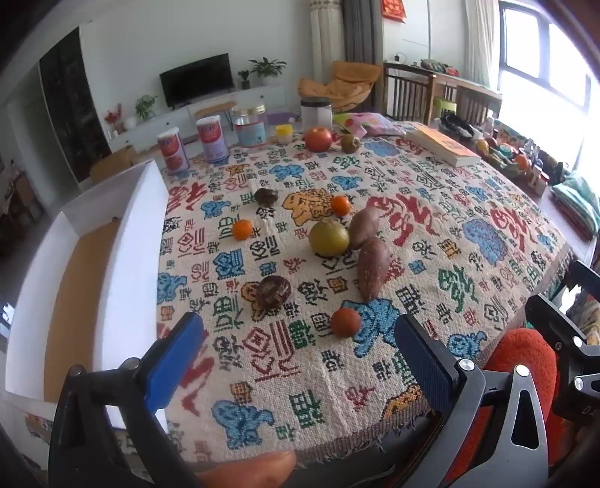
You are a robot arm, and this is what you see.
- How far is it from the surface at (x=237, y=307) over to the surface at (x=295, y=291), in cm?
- Roughly 7 centimeters in a straight line.
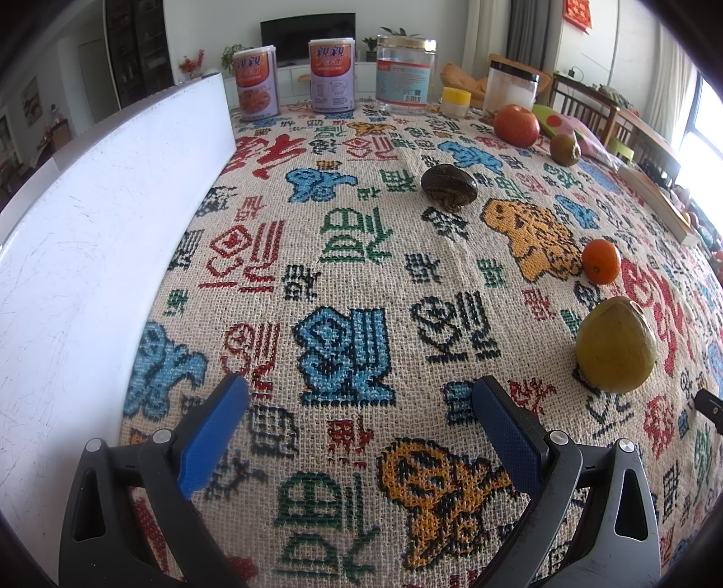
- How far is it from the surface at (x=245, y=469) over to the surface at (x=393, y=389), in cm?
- Roughly 7 centimeters in a straight line.
